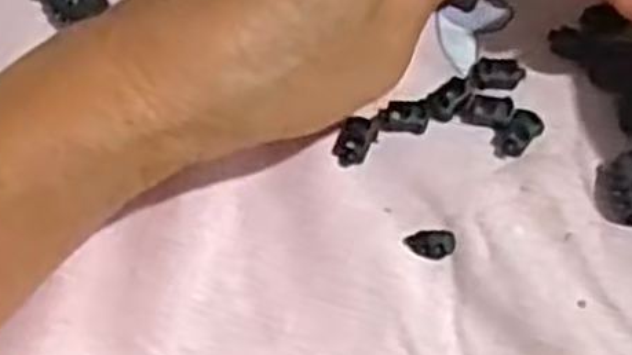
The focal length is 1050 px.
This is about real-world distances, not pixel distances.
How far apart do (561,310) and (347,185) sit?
0.251 ft

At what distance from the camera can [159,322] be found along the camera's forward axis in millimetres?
318

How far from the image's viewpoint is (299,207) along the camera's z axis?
333 mm

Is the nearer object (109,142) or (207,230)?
(109,142)

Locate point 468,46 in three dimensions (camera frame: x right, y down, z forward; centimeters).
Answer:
(5.2, -4.5, 35.5)

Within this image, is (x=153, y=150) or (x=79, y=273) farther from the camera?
(x=79, y=273)

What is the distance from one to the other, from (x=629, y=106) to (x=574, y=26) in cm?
3.4

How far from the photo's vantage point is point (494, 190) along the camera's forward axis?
0.33m

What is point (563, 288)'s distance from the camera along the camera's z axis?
0.32 meters

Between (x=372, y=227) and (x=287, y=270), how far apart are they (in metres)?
0.03

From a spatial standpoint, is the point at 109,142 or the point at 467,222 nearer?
the point at 109,142

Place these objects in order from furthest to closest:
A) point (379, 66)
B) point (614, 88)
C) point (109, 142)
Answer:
1. point (614, 88)
2. point (379, 66)
3. point (109, 142)

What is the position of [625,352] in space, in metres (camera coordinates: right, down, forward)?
(0.091, 0.052, 0.308)

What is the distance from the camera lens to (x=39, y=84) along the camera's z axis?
281 millimetres

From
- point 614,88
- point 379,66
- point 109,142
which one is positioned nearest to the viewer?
point 109,142

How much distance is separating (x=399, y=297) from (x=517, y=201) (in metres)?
0.05

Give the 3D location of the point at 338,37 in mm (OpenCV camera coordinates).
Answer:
(6, -38, 287)

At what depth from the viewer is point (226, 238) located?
329 mm

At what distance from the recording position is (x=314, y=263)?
325mm

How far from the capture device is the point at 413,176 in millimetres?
334

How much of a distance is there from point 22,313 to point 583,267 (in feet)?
0.56

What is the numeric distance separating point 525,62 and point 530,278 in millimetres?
76

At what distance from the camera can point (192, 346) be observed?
315mm
